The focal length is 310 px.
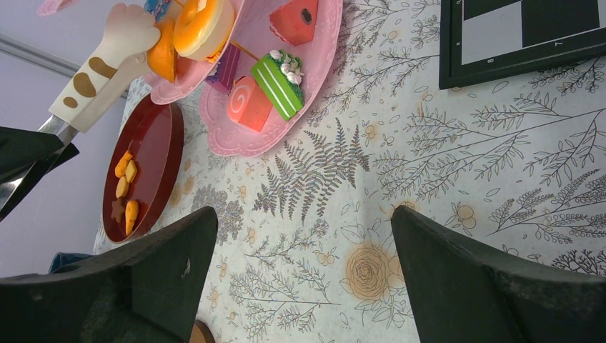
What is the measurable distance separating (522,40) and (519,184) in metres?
0.092

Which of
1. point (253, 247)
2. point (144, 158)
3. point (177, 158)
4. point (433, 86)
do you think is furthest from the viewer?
point (144, 158)

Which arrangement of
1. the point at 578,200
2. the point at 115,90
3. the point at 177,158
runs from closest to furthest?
the point at 578,200 → the point at 115,90 → the point at 177,158

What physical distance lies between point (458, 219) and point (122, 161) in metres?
0.682

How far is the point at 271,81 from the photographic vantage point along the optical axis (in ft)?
1.095

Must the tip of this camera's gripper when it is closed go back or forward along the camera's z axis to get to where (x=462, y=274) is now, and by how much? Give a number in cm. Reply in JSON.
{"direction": "back", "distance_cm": 6.6}

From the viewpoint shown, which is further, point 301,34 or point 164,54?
point 301,34

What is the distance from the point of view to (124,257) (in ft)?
0.277

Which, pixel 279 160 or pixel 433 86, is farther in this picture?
pixel 279 160

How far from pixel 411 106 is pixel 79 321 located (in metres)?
0.255

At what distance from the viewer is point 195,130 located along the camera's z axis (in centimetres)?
51.1

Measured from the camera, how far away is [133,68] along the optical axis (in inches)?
11.76

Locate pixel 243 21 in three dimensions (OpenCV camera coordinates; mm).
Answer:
(-94, -231, 463)

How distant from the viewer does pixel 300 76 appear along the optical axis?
347 mm

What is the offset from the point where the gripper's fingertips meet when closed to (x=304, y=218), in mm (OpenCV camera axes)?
(-1, 25, 159)

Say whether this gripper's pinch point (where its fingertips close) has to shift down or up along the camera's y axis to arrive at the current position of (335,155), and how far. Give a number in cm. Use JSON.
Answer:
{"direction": "up", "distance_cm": 3.7}

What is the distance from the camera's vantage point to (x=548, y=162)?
0.188 m

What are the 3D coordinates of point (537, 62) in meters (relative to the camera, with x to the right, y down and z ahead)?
(0.143, -0.069, 0.188)

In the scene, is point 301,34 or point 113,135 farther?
point 113,135

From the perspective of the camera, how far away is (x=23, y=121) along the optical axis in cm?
69.8

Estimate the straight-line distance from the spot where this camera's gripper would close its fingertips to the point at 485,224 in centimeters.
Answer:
13.1

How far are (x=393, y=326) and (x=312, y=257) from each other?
93 millimetres

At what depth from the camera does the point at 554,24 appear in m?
0.185

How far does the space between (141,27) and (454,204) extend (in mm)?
312

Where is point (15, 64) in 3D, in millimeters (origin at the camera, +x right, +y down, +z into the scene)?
(-667, -253, 703)

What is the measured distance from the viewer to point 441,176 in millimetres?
229

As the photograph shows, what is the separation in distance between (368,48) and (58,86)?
0.818 metres
